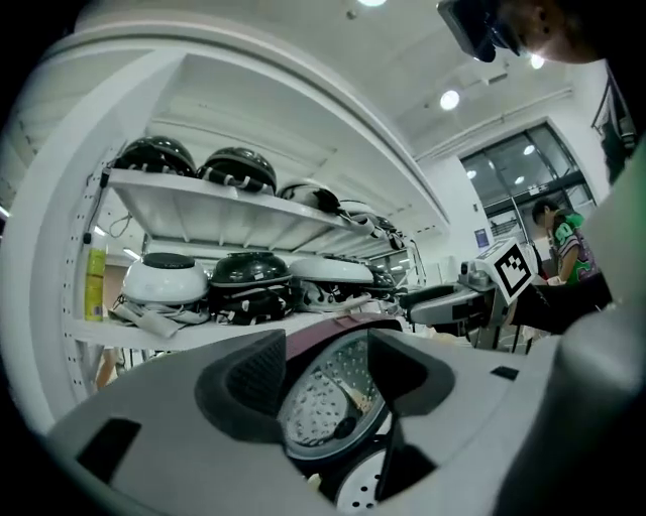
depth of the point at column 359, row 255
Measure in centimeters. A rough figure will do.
~156 centimeters
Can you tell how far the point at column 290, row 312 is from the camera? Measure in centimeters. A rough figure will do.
~50 centimeters
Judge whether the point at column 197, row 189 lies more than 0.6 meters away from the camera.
No
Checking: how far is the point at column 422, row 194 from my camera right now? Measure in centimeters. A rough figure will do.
~182 centimeters
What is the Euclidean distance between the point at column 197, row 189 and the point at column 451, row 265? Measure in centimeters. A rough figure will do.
~461 centimeters
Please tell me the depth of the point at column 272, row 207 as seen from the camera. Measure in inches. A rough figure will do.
~19 inches
